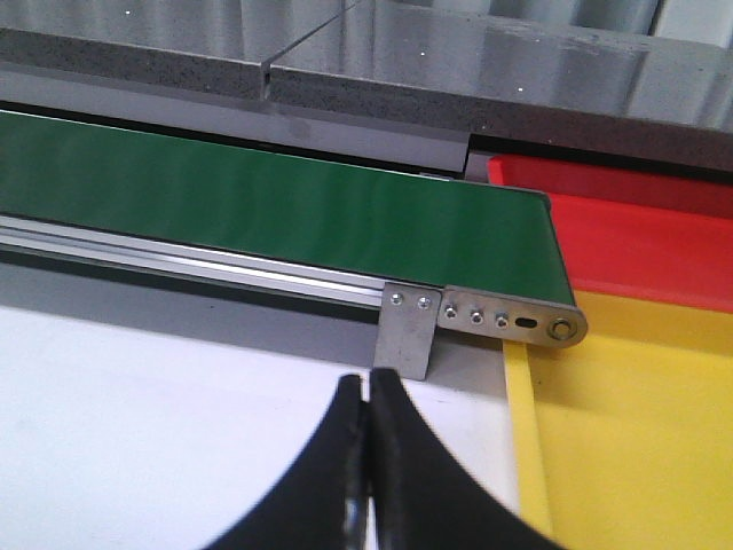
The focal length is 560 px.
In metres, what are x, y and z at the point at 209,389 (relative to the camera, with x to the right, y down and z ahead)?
(-0.090, 0.074, 0.331)

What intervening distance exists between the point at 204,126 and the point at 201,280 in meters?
0.360

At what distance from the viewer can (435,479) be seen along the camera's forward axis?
0.075m

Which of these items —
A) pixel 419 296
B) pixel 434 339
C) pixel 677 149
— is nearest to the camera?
pixel 419 296

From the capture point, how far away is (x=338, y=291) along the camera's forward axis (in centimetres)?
32.7

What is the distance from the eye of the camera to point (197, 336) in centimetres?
36.8

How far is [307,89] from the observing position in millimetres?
593

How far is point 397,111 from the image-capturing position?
587mm

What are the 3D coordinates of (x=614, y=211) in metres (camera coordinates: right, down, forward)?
(0.260, -0.052, 0.585)

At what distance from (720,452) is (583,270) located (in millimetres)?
186

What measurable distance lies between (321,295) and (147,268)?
107 millimetres

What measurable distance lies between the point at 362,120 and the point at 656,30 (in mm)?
769

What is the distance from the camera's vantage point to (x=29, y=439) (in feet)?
0.955

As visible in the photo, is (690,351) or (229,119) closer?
(690,351)

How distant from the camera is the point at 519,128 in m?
0.574

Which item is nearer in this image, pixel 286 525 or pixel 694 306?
pixel 286 525

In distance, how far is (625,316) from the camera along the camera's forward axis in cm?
39.7

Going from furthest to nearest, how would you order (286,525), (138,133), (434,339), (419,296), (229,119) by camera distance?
(229,119) → (138,133) → (434,339) → (419,296) → (286,525)

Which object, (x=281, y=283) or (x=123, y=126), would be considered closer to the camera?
(x=281, y=283)

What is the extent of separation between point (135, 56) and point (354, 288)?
1.395 feet

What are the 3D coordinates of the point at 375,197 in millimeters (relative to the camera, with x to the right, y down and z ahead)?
(9, -46, 405)

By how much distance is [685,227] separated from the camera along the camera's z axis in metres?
0.565

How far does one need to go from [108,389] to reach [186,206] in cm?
12.0
